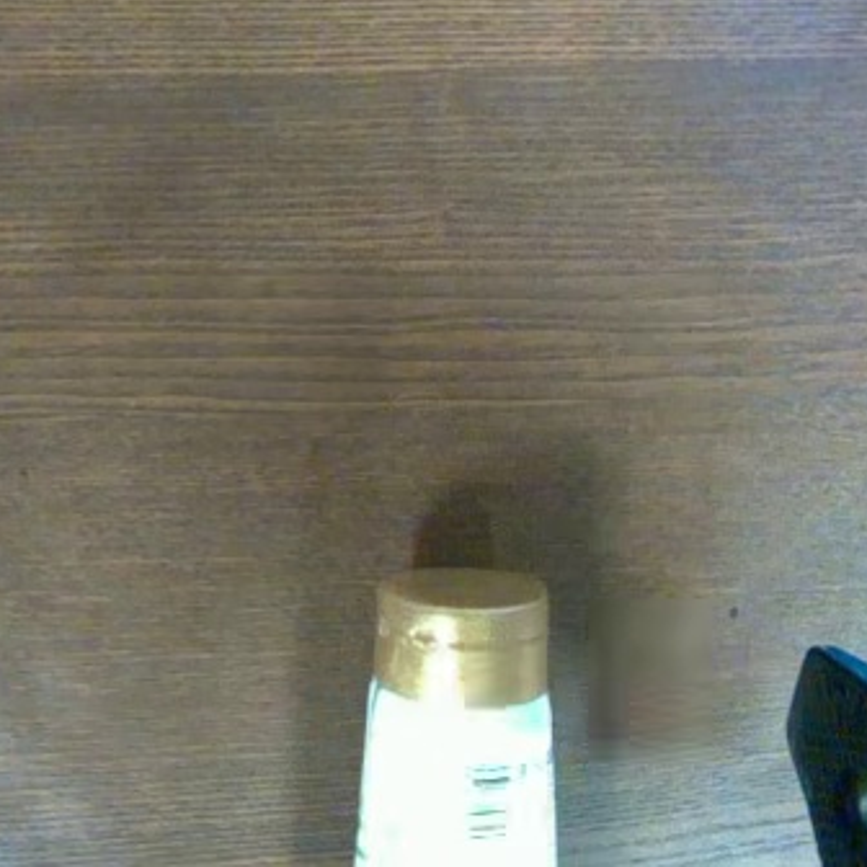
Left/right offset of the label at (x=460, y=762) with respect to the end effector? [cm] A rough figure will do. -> Right: 2cm.
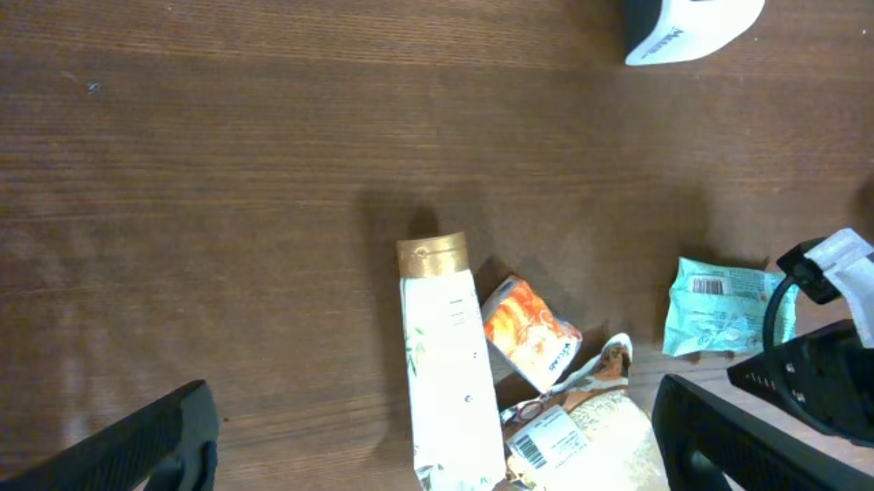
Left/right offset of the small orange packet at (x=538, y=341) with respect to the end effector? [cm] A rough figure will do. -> Right: 7cm.
